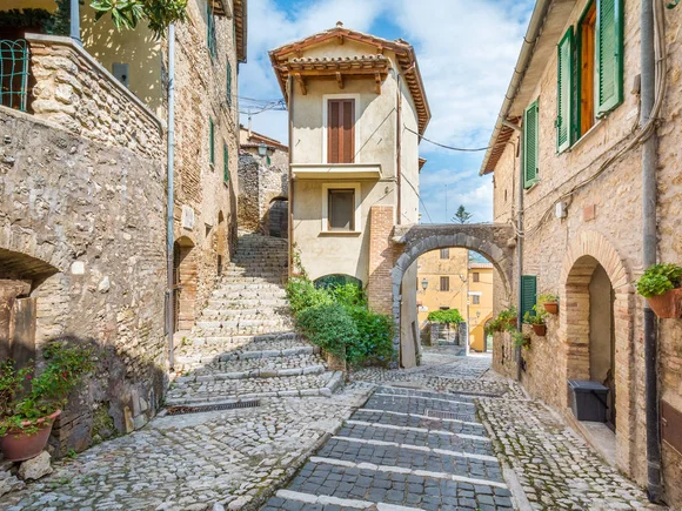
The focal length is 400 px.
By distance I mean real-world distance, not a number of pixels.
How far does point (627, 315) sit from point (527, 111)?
626 cm

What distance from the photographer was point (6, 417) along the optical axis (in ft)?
11.8

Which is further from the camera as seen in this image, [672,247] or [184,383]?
[184,383]

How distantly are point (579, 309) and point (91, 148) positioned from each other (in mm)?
6961

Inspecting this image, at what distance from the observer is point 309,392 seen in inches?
276

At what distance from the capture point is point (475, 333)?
34.6 m

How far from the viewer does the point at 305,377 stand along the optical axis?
7821 mm

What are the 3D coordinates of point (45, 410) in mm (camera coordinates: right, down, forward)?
(-2811, 1475, 3836)

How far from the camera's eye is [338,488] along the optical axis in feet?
12.2

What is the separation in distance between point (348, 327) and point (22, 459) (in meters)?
6.36

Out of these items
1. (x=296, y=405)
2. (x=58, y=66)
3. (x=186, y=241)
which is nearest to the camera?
(x=58, y=66)

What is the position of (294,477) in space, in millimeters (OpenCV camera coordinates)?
(-449, 2149, 3903)

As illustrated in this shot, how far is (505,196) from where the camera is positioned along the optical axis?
43.6 feet

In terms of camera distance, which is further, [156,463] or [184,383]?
[184,383]

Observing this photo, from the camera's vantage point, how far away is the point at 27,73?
4285 millimetres

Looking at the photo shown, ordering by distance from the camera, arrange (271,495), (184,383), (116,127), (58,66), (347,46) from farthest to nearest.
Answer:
(347,46) > (184,383) > (116,127) > (58,66) > (271,495)

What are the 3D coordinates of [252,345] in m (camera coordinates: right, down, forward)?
(-1.99, 2.03, 9.06)

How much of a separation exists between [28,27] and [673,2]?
897 centimetres

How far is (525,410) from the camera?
22.7 ft

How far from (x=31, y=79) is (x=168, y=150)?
3235mm

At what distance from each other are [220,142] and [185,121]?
3.79 meters

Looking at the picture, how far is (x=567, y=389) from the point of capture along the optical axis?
19.7ft

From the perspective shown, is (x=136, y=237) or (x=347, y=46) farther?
(x=347, y=46)
